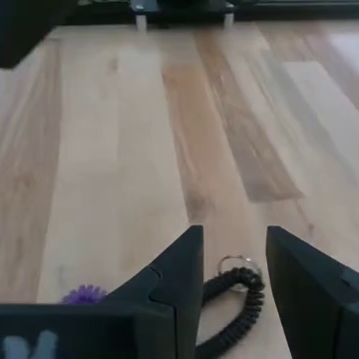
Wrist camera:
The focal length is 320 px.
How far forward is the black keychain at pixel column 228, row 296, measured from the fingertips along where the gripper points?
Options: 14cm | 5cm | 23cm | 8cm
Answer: 5cm
